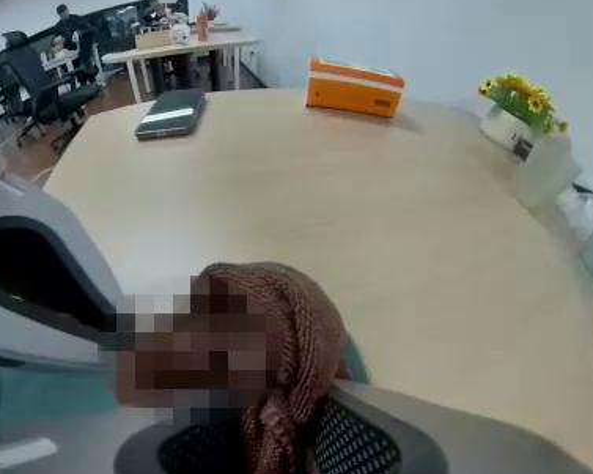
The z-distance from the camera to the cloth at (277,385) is 0.074 metres.
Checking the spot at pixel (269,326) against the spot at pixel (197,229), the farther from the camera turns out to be the spot at pixel (197,229).
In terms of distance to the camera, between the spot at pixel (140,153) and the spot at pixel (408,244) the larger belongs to the spot at pixel (140,153).
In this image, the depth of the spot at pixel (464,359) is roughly 0.128 metres.
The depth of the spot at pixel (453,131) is 0.433 metres.
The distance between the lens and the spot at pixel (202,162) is 0.244 metres.
